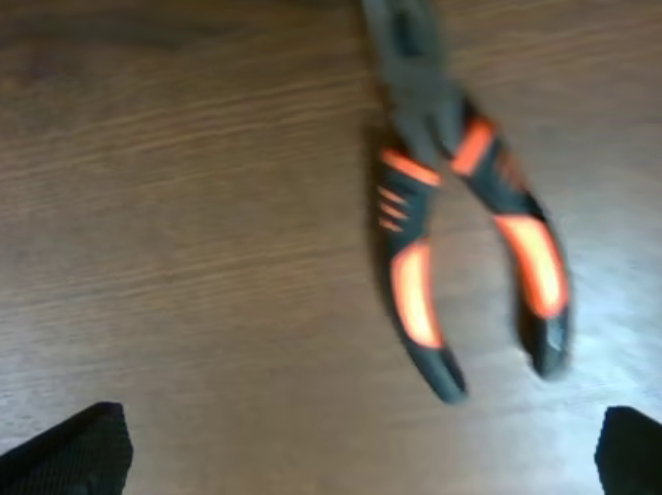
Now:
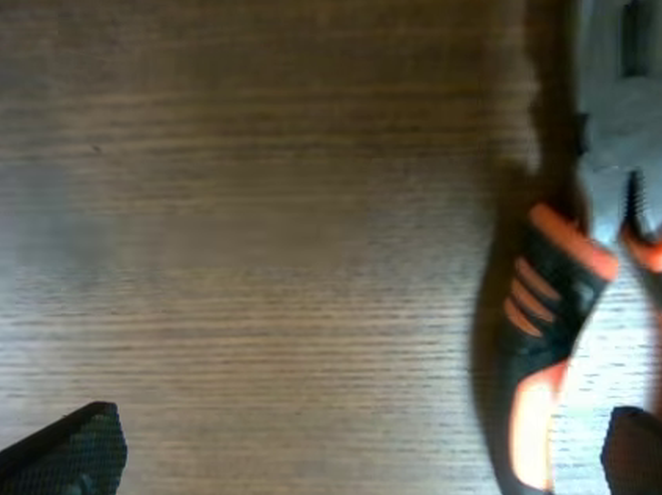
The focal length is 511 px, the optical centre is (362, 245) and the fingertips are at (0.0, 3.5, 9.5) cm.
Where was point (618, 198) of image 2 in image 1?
[424, 131]
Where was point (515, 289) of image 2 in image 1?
[381, 206]
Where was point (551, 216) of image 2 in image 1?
[391, 152]
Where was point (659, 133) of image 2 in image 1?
[435, 86]
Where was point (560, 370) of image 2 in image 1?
[422, 249]
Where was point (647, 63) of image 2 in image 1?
[414, 48]
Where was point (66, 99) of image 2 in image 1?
[85, 126]
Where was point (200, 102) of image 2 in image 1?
[169, 115]
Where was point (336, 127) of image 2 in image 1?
[255, 118]
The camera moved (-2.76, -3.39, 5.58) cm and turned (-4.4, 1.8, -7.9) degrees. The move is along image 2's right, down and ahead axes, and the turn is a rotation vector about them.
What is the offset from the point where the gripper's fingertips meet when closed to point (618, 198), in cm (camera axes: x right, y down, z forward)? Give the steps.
In image 1: (424, 131)
Lens distortion: small
Corrected for the turn = (424, 131) rotated by (4.4, -1.8, 7.9) degrees = (427, 98)
Disparity in x = 427 - 618 = -191 px
Pixels from centre = 427 - 362 = 65 px
Depth = (focal length × move right - pixels from centre × move ahead) / disparity = (511 × (-2.76) - 65 × 5.58) / (-191) = (-1410.36 - 362.7) / (-191) = -1773.06 / (-191) = 9.3 cm
Right of the camera = (x - centre x) × depth / focal length = (618 - 362) × 9.3 / 511 = 4.7 cm
Down from the camera = (y - centre y) × depth / focal length = (198 - 245) × 9.3 / 511 = -0.9 cm
Offset = (right, down, depth) - fingertips = (4.7, -0.9, 9.3) - (0.0, 3.5, 9.5) = (4.7, -4.4, -0.2) cm
Would closing now pinch that exact spot? no
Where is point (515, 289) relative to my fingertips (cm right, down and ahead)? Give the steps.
In image 1: (381, 206)
Lens distortion: small
Corrected for the turn = (381, 206) rotated by (4.4, -1.8, 7.9) degrees = (373, 168)
Disparity in x = 373 - 515 = -142 px
Pixels from centre = 373 - 362 = 11 px
Depth = (focal length × move right - pixels from centre × move ahead) / disparity = (511 × (-2.76) - 11 × 5.58) / (-142) = (-1410.36 - 61.38) / (-142) = -1471.74 / (-142) = 10.4 cm
Right of the camera = (x - centre x) × depth / focal length = (515 - 362) × 10.4 / 511 = 3.1 cm
Down from the camera = (y - centre y) × depth / focal length = (289 - 245) × 10.4 / 511 = 0.9 cm
Offset = (right, down, depth) - fingertips = (3.1, 0.9, 10.4) - (0.0, 3.5, 9.5) = (3.1, -2.6, 0.9) cm
Would closing now pinch that exact spot? no
